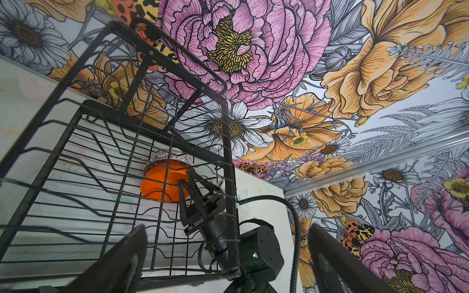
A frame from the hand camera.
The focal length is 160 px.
**How far ahead of the fingertips, along the gripper's axis, is the dish rack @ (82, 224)?**
143 millimeters along the approach axis.

**left shift needed to align gripper with the orange bowl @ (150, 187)? Answer yes or no.**
Yes.

**How far does the hand have to reach forward to get level with the orange bowl?**
218 millimeters more.

**The dish rack, left of the hand or right of it?**
Left, as far as I can tell.

